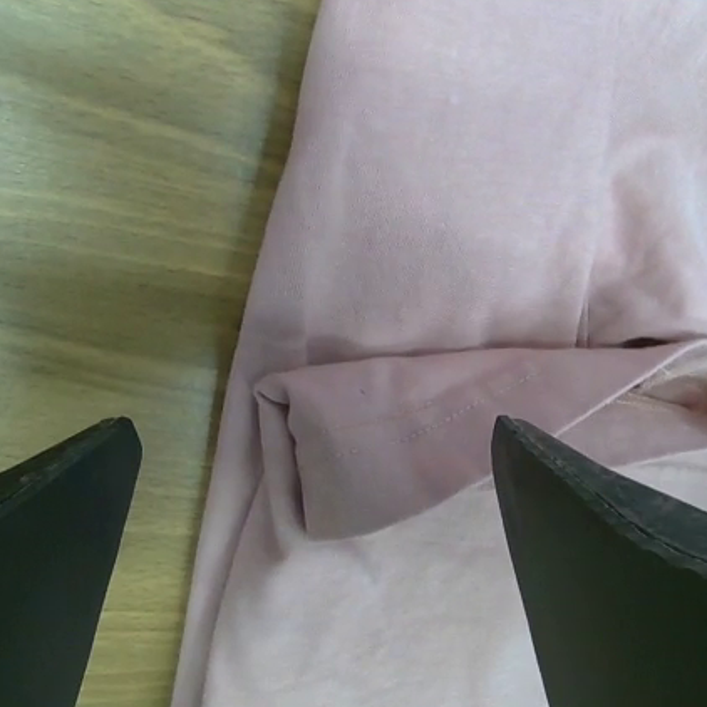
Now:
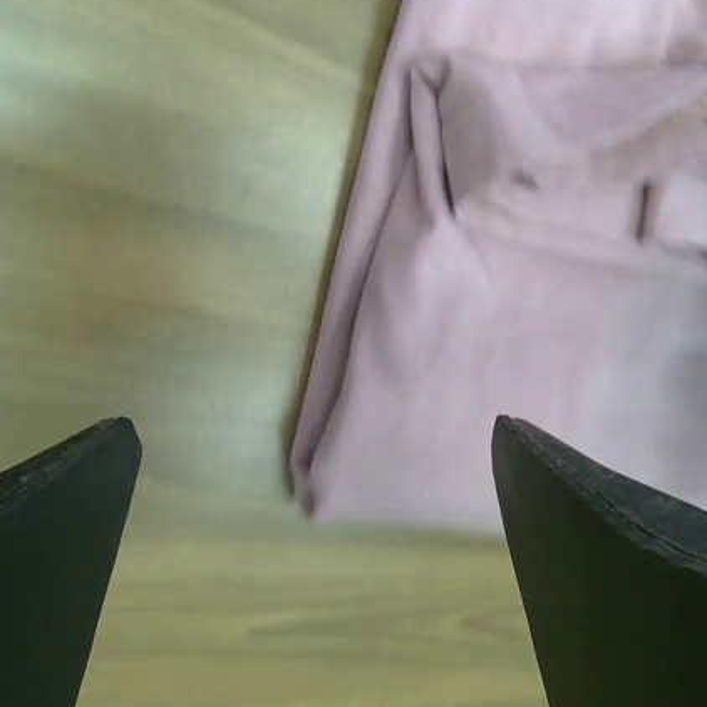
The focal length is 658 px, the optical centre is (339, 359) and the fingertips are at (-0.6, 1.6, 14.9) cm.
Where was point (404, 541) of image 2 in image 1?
out of view
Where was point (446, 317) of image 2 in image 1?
[315, 626]
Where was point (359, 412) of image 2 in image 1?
out of view
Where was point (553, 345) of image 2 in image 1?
[453, 627]
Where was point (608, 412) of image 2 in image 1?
[521, 690]
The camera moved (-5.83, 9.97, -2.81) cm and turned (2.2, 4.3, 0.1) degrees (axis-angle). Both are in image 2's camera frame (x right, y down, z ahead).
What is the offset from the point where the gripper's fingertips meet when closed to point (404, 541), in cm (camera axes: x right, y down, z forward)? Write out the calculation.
Same point in image 1: out of view, so can't triangulate
Depth by eye ≈ 26.4 cm
Right of the camera = (x − centre x) × depth ÷ focal length = (404 − 339) × 26.4 ÷ 658 = 2.6 cm
Down from the camera = (y − centre y) × depth ÷ focal length = (541 − 359) × 26.4 ÷ 658 = 7.3 cm
From the fingertips = (right, down, depth) − fingertips = (2.6, 7.3, 26.4) − (-0.6, 1.6, 14.9) = (3.2, 5.7, 11.5) cm
Between the fingers? no
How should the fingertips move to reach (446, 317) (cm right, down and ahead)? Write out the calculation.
Same point in image 1: (315, 626)
Lens distortion: small
Without the rotation = (315, 626) rotated by (-2.2, -4.3, -0.1) degrees = (265, 658)
Shift in y = 658 − 317 = 341 px
Pixels from centre = 658 − 359 = 299 px
Depth = (focal length × move down − pixels from centre × move ahead) ÷ shift = (658 × 9.97 − 299 × (-2.81)) ÷ 341 = (6560.26 − (-840.19)) ÷ 341 = 7400.45 ÷ 341 = 21.7 cm
Right of the camera = (x − centre x) × depth ÷ focal length = (446 − 339) × 21.7 ÷ 658 = 3.5 cm
Down from the camera = (y − centre y) × depth ÷ focal length = (317 − 359) × 21.7 ÷ 658 = -1.4 cm
From the fingertips = (right, down, depth) − fingertips = (3.5, -1.4, 21.7) − (-0.6, 1.6, 14.9) = (4.1, -3.0, 6.8) cm
Between the fingers? no
